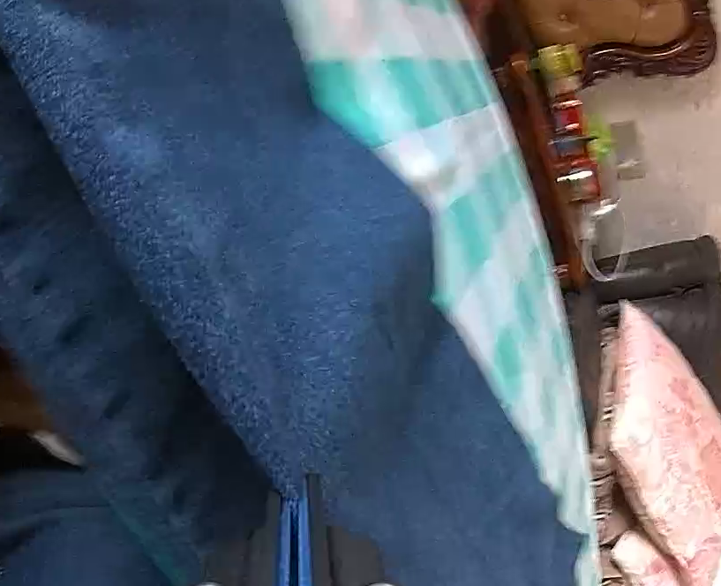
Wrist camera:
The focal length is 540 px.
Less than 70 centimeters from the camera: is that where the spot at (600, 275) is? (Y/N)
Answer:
N
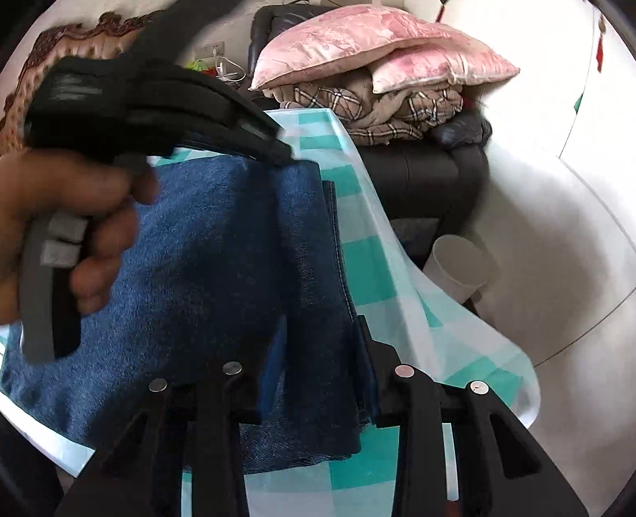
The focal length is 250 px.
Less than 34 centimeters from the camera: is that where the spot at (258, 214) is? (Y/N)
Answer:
Y
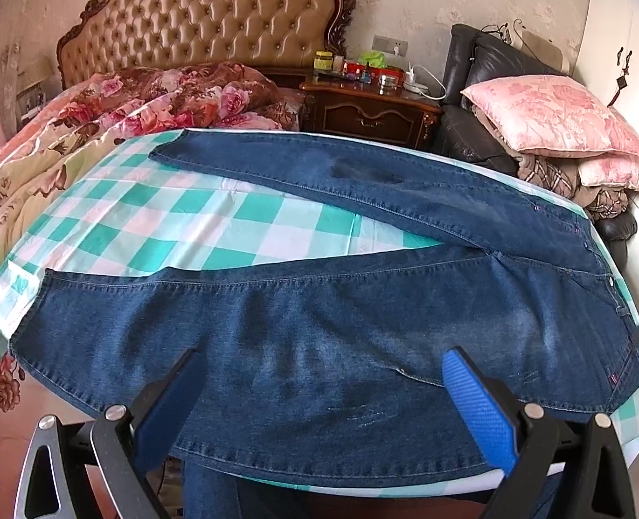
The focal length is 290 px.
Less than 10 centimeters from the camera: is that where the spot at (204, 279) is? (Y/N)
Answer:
N
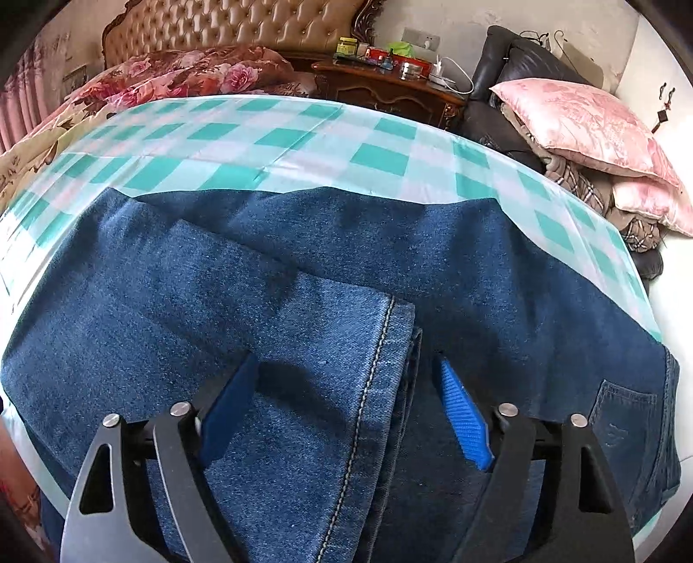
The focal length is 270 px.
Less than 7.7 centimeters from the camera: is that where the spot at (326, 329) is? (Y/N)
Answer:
N
